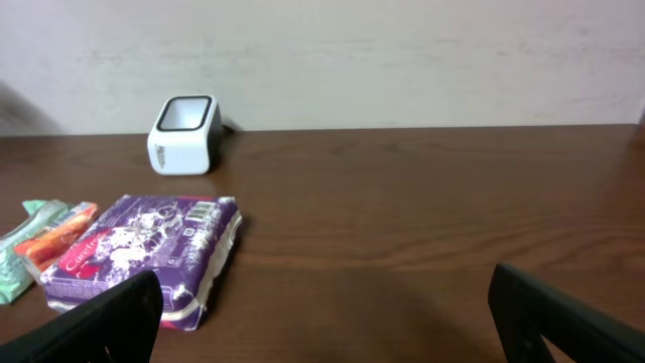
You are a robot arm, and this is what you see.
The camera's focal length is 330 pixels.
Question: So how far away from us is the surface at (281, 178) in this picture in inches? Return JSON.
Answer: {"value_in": 18.4}

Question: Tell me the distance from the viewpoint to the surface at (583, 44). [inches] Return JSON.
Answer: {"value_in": 20.1}

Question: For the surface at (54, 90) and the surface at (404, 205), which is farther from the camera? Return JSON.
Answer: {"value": "surface at (54, 90)"}

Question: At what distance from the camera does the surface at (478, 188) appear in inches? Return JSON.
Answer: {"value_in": 16.7}

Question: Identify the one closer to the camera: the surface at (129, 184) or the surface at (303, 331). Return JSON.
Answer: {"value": "surface at (303, 331)"}

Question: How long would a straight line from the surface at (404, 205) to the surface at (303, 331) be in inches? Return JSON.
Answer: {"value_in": 7.9}

